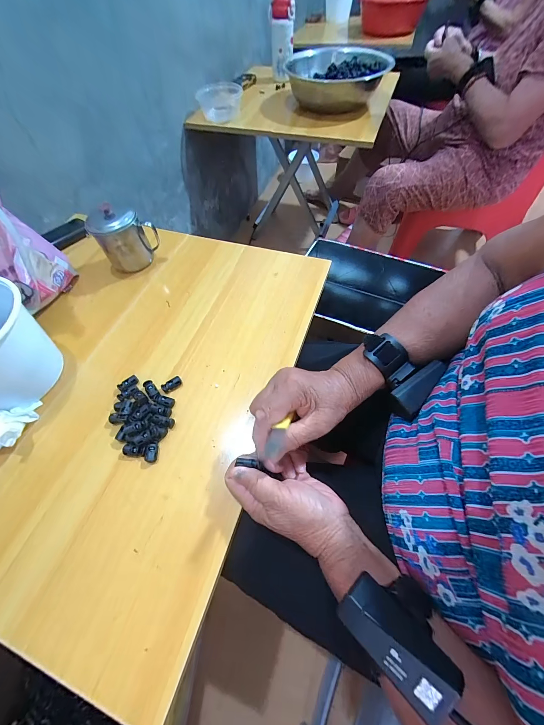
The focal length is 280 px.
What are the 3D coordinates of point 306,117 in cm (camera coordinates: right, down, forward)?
(10.6, -74.5, 83.7)

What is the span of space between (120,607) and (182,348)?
0.298 m

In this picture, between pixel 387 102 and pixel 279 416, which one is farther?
pixel 387 102

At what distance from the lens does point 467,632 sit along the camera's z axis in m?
0.195

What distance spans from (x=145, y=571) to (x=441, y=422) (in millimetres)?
320

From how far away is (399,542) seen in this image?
0.246 meters

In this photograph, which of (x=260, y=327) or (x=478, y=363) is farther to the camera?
(x=260, y=327)

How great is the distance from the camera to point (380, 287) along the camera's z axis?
32.09 inches

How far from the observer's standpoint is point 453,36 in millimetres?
794

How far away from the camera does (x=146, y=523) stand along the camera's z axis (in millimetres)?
298

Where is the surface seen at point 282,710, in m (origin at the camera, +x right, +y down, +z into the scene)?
(0.022, 0.717, 0.567)

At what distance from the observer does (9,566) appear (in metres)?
0.274

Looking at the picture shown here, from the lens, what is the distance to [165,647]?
0.249 metres

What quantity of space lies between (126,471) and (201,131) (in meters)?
1.009

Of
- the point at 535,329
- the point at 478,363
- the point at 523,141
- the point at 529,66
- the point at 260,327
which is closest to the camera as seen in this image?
the point at 535,329

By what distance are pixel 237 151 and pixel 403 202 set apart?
0.655 m

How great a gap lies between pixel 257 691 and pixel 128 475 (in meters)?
0.637

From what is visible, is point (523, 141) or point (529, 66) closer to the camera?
point (529, 66)

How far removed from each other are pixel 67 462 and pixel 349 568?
12.97 inches

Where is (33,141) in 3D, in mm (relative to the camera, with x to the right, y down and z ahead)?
(-441, -408, 508)

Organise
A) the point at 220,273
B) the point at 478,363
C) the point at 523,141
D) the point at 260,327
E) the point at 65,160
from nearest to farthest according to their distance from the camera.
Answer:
the point at 478,363
the point at 260,327
the point at 220,273
the point at 65,160
the point at 523,141

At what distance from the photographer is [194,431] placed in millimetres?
350

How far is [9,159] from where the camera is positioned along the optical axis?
1.600 ft
